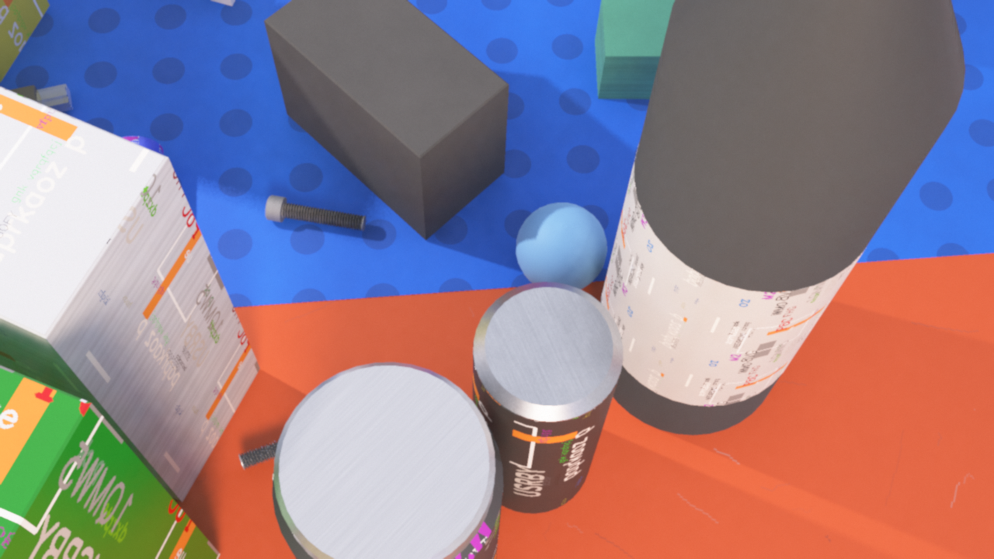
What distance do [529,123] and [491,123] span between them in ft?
0.23

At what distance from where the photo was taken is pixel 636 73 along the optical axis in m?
0.60

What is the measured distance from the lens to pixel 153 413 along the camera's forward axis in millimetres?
452

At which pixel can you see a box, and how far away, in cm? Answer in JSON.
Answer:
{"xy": [393, 102], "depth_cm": 52.2}

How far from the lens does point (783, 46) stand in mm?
315

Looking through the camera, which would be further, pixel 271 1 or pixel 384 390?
pixel 271 1

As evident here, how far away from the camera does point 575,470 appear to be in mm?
475

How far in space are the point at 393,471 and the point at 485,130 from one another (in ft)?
0.69

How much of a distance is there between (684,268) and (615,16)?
0.750 ft

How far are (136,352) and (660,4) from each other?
32.4 cm

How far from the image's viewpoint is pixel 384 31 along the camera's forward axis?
539mm

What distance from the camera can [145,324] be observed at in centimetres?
41.5

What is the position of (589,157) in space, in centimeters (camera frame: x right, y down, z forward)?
(4.7, -6.2, 60.4)

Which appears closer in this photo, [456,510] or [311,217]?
[456,510]

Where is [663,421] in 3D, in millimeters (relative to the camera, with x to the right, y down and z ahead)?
(75, 64, 532)

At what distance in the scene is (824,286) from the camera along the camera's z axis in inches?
16.12

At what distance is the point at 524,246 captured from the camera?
545 millimetres
